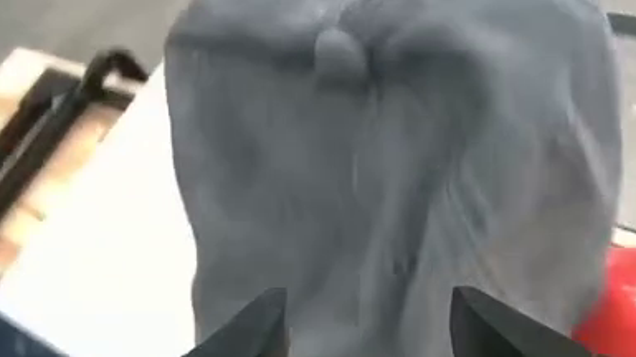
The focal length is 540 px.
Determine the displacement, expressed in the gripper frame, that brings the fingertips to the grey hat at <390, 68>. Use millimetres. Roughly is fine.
right: 8 millimeters, up: 44 millimeters, forward: 71 millimeters
